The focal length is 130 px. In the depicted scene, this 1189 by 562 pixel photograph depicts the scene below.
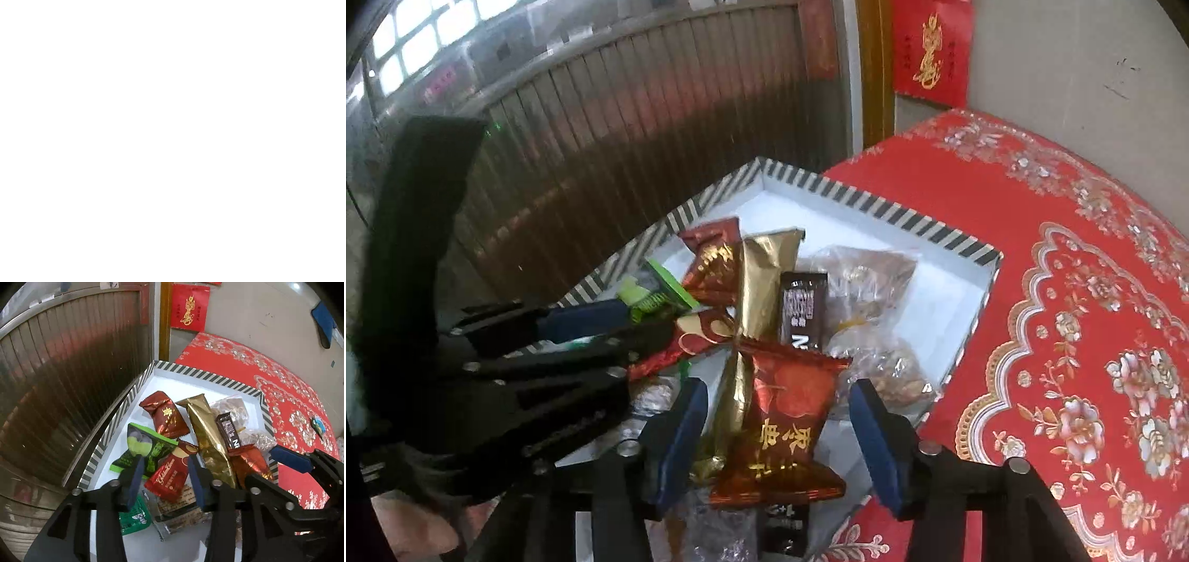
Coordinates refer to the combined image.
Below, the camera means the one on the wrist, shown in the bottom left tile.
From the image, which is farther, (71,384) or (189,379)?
(71,384)

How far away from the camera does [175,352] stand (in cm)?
68.8

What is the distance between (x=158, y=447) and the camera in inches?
5.46

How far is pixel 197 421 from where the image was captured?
0.16 meters

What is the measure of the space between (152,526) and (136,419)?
0.475 feet

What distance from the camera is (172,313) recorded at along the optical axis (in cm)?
49.6

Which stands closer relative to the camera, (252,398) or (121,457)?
(121,457)

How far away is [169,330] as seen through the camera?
0.58 m

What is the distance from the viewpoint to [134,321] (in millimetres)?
381

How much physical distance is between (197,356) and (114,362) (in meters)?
0.27

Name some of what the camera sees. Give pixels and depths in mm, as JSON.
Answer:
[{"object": "red Golden Crown packet", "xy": [170, 476], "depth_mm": 128}]

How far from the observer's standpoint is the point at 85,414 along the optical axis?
34.7cm

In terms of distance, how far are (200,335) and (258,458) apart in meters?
0.54

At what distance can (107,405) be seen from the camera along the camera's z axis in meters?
0.45

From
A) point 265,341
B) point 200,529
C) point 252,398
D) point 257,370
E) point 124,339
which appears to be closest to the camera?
point 200,529

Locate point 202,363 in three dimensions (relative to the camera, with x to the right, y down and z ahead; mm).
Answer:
(95, -154, 309)

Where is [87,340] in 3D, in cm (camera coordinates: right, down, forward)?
(-19.9, -21.1, 24.7)

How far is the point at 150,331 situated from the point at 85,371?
1.321 ft
